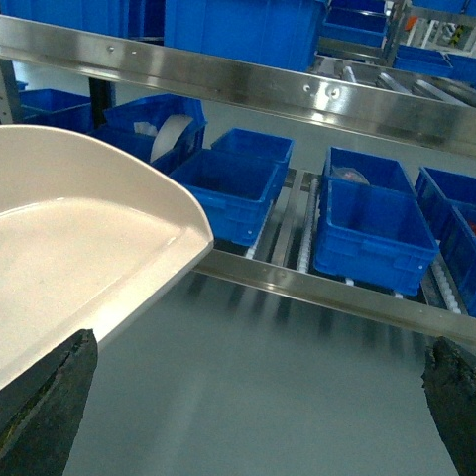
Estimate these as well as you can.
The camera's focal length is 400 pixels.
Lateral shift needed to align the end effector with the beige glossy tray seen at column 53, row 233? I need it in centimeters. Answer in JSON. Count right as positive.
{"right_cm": -13.7}

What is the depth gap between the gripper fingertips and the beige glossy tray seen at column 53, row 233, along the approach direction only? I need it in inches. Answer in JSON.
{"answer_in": 6.7}

